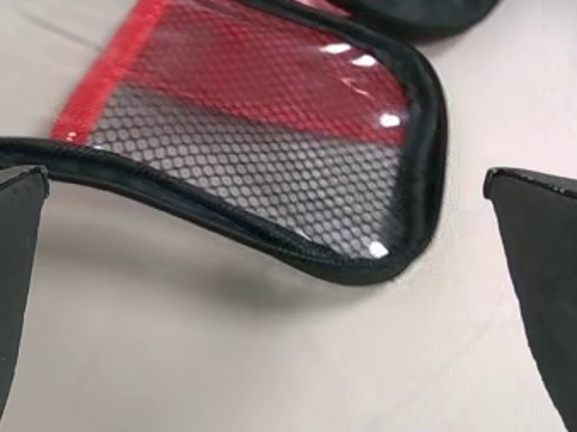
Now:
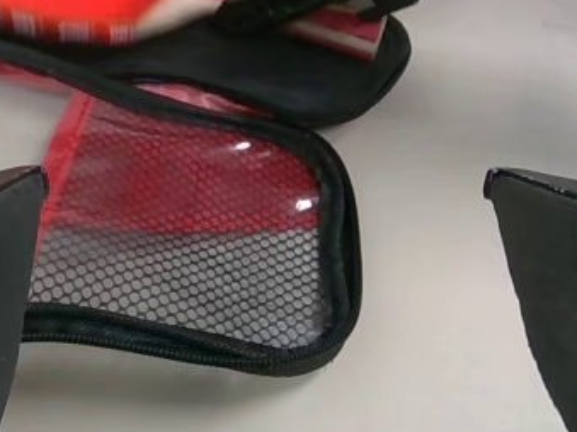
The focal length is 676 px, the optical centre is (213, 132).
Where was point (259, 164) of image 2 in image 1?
[349, 70]
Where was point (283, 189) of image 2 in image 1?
[370, 101]
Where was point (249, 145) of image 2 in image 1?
[342, 50]
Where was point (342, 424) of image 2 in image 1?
[401, 342]
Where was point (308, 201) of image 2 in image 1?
[396, 118]
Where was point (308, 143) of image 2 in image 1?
[406, 58]
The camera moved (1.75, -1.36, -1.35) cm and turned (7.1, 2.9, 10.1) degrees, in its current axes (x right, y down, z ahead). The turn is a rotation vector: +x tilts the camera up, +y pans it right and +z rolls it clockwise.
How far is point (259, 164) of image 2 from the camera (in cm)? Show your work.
In image 1: (349, 70)
Lens distortion: small
With the camera's turn undone = (349, 70) rotated by (-7.1, -2.9, -10.1) degrees = (308, 134)
Parallax in x = 308 - 259 = 49 px
Pixels from centre = 308 - 213 = 95 px
Depth = (focal length * move right - pixels from centre * move ahead) / parallax = (676 * 1.75 - 95 * (-1.35)) / 49 = (1183 - (-128.25)) / 49 = 1311.25 / 49 = 26.8 cm
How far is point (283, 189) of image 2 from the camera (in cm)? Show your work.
In image 1: (370, 101)
Lens distortion: small
With the camera's turn undone = (370, 101) rotated by (-7.1, -2.9, -10.1) degrees = (334, 161)
Parallax in x = 334 - 283 = 51 px
Pixels from centre = 334 - 213 = 121 px
Depth = (focal length * move right - pixels from centre * move ahead) / parallax = (676 * 1.75 - 121 * (-1.35)) / 51 = (1183 - (-163.35)) / 51 = 1346.35 / 51 = 26.4 cm
